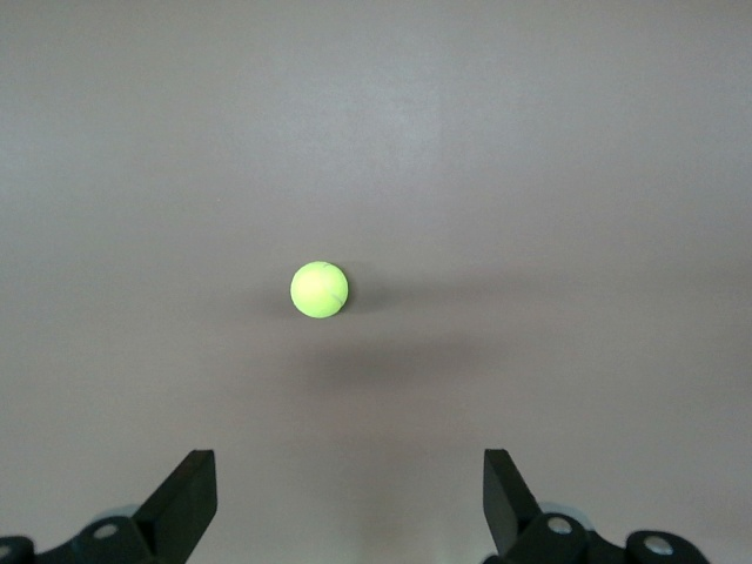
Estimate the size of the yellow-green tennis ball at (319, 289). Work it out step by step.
Physical size ≈ 6.3 cm
Opposite edges: (290, 289), (347, 289)
Size in pixels = 347 − 290 = 57 px
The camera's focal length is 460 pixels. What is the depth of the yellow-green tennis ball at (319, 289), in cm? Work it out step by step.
Depth = focal length × physical size / size in pixels = 460 × 6.3 / 57 = 50.8 cm
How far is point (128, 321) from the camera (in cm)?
56.9
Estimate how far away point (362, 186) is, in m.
0.526
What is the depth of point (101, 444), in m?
0.607
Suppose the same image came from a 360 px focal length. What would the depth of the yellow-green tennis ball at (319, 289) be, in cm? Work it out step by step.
Depth = focal length × physical size / size in pixels = 360 × 6.3 / 57 = 39.8 cm
